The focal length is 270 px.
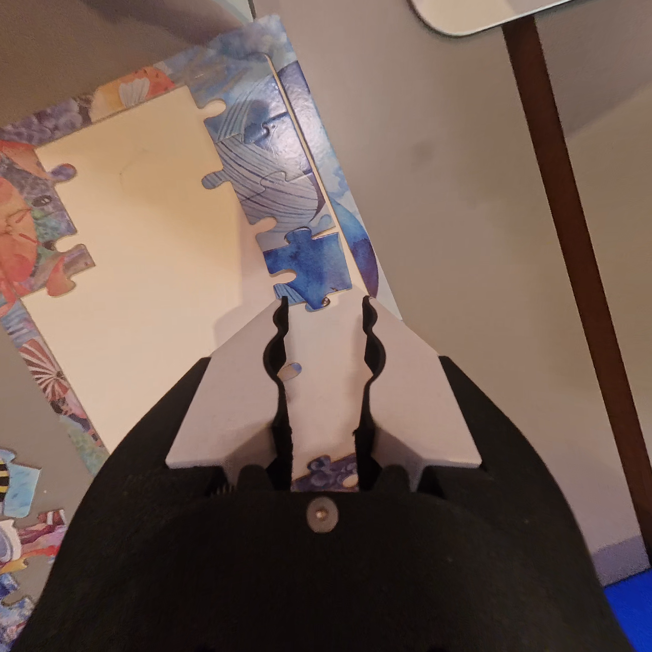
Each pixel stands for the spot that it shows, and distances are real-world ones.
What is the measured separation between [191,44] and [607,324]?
12.02 inches

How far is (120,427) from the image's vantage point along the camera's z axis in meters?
0.169

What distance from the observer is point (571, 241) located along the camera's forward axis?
0.175 meters

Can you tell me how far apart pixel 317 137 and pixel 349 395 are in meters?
0.157

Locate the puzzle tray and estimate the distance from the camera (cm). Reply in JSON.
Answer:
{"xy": [141, 247], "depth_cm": 16.0}

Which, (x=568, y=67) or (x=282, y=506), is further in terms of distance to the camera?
(x=568, y=67)

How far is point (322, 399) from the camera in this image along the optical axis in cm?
17.5

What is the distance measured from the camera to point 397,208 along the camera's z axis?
16.7 cm

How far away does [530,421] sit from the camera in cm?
18.5

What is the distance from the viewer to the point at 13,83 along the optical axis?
0.484 ft

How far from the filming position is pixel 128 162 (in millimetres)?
155

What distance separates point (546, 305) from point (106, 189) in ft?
0.909

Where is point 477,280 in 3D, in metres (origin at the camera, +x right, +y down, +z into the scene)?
(0.097, -0.029, 0.174)

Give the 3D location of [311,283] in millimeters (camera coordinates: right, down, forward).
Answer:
(-9, -26, 168)

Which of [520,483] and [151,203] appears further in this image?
[151,203]

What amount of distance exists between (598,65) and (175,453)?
292 mm

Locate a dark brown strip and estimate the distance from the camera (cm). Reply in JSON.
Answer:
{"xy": [582, 247], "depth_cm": 17.6}

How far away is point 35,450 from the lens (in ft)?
0.549

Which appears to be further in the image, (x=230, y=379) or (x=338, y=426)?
(x=338, y=426)
